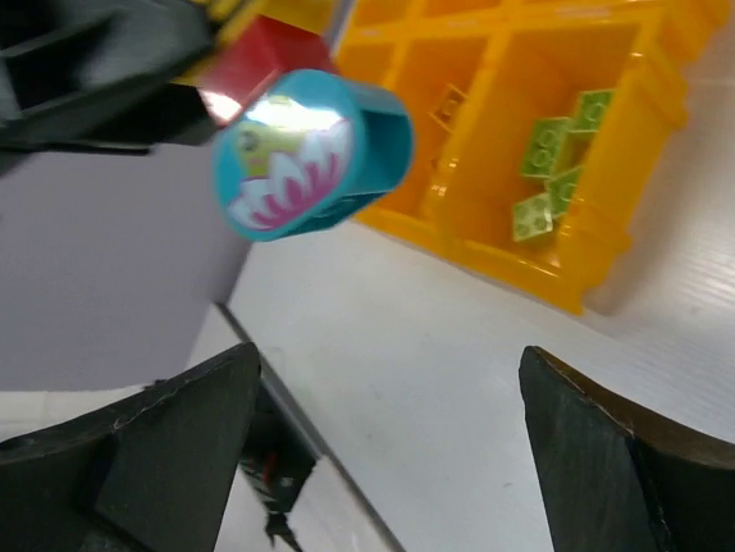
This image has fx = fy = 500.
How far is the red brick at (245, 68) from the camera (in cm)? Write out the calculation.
Physical span ≈ 4.1 cm
Opposite edges: (199, 93), (313, 34)
Span in pixels = √((313 - 199)² + (93 - 34)²) = 128 px
Distance from the camera = focal length × physical span / span in pixels = 500 × 4.1 / 128 = 16.0 cm
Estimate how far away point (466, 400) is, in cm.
41.2
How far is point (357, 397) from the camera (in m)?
0.514
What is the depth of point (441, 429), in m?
0.425
